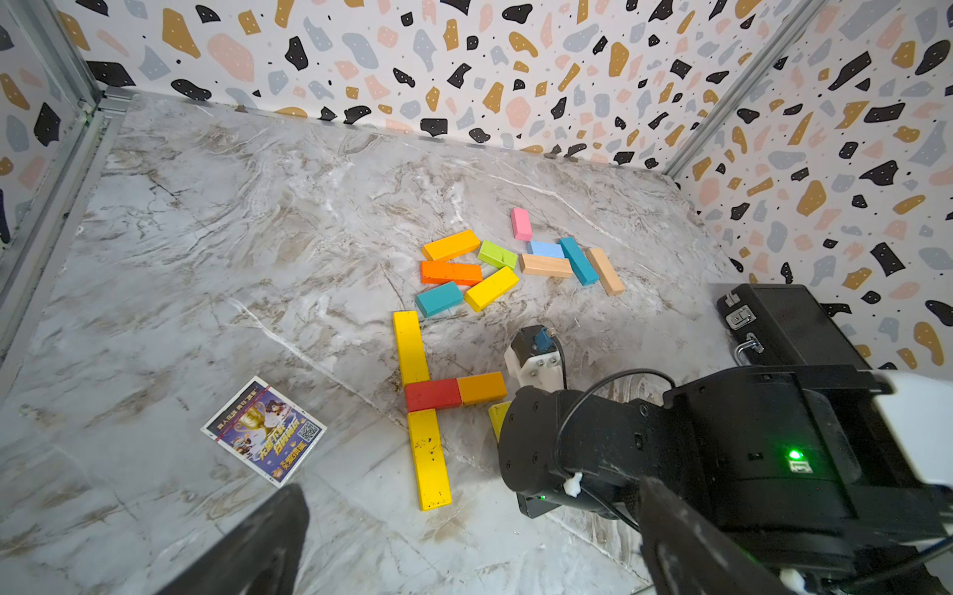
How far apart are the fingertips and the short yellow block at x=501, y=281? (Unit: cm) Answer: 40.9 centimetres.
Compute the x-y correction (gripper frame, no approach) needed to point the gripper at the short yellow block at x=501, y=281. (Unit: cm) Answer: 4.5 centimetres to the right; 10.0 centimetres down.
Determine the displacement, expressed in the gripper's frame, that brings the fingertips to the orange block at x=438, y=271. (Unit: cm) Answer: 4.5 centimetres to the left; 7.9 centimetres down; 37.9 centimetres forward.
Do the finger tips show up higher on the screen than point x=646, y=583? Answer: Yes.
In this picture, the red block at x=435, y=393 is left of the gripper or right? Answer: Left.
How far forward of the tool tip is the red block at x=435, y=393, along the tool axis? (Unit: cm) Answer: 23.5 centimetres.
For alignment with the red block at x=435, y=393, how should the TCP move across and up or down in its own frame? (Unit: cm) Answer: 4.0 centimetres to the left; 16.2 centimetres down.
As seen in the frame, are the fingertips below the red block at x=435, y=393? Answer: Yes.
